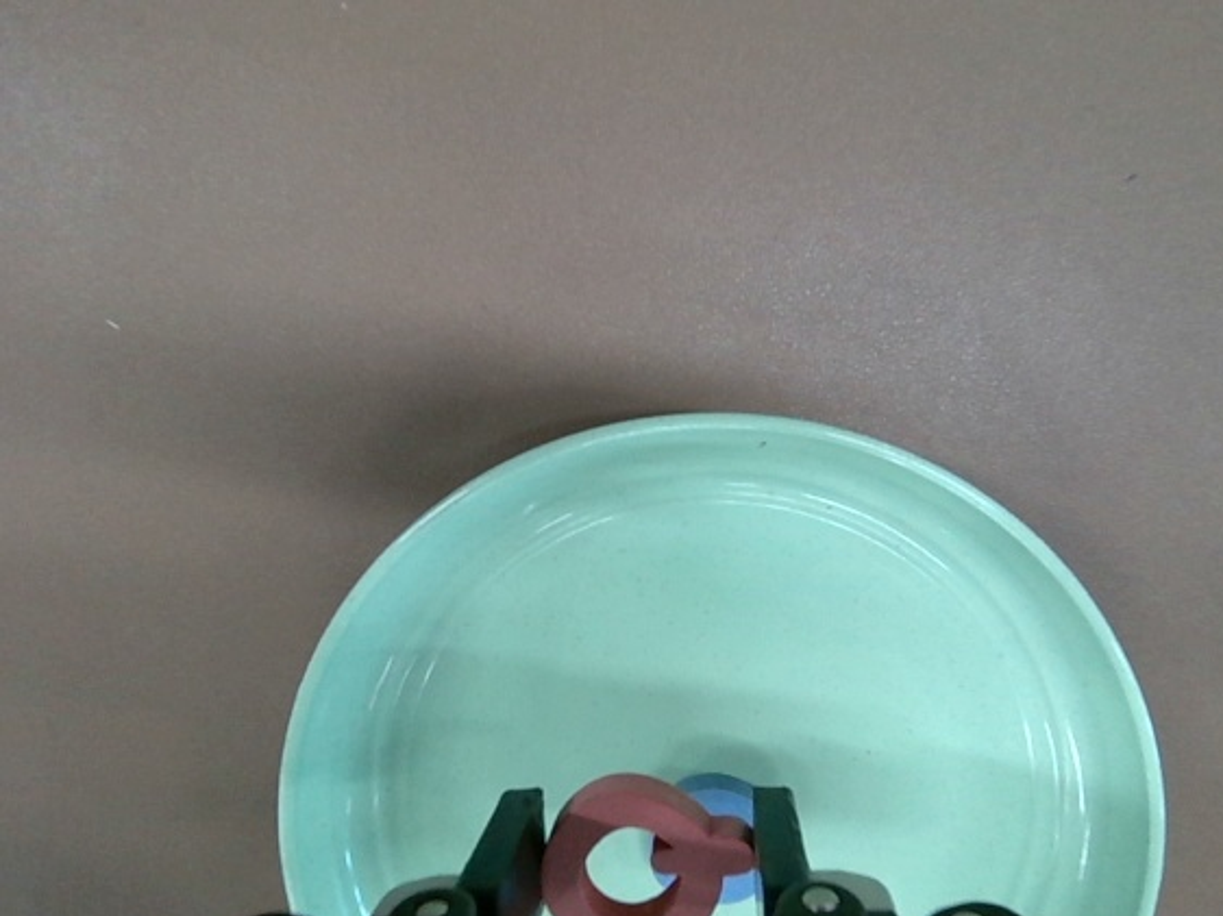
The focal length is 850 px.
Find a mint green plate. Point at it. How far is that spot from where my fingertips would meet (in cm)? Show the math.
Where the fingertips would meet: at (646, 832), depth ≈ 16.4 cm
Mint green plate: at (762, 599), depth ≈ 19.9 cm
Ahead = object depth - fingertip depth = 19.9 - 16.4 = 3.5 cm
Right of the fingertips ≈ 2.5 cm
Down from the fingertips ≈ -4.2 cm
Straight-line distance = √(ahead² + right² + down²) = √(3.5² + 2.5² + (-4.2)²) = 6.0 cm
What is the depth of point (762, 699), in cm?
20.4
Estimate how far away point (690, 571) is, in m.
0.20
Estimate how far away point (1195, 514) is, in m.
0.20
